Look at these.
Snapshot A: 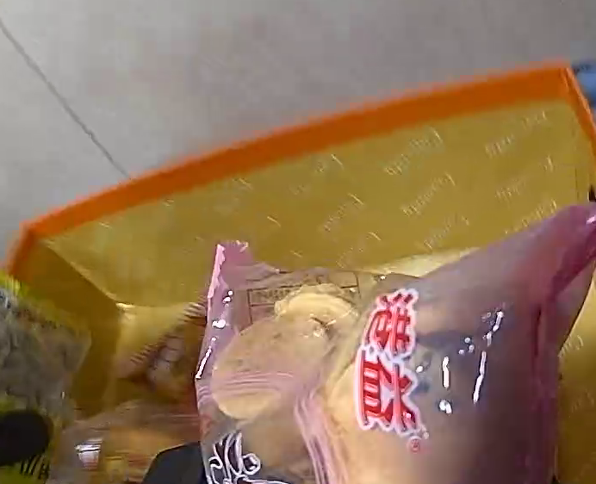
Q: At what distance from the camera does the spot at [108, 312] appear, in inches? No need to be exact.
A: 15 in.
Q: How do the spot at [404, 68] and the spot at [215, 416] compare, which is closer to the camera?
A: The spot at [215, 416].
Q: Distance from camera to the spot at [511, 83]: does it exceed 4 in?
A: Yep.
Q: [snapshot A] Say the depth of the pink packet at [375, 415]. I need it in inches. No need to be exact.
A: 3 in.
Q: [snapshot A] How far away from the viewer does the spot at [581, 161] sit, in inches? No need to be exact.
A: 9 in.
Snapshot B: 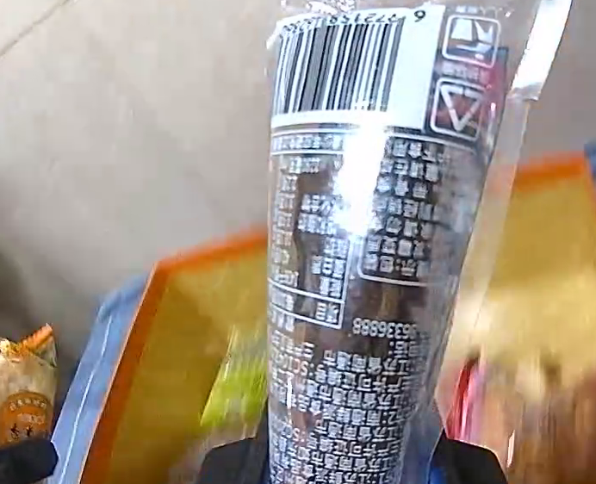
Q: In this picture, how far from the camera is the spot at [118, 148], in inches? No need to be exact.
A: 19 in.
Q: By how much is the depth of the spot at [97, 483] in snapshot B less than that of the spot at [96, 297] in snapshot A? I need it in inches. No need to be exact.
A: 2 in.
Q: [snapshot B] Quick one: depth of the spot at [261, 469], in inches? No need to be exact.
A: 3 in.
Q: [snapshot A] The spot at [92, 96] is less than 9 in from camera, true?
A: Nope.
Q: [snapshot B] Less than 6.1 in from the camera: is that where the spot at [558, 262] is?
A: Nope.
